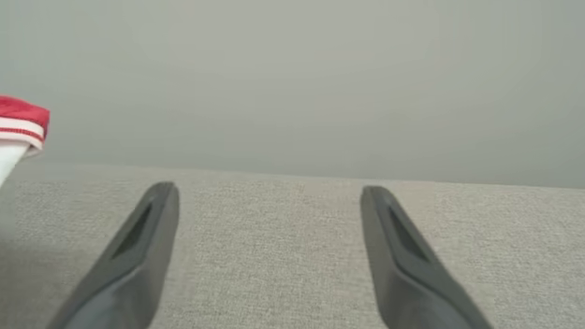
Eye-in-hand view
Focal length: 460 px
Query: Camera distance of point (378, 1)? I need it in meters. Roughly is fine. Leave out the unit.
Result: 0.53
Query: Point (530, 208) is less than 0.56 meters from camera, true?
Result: yes
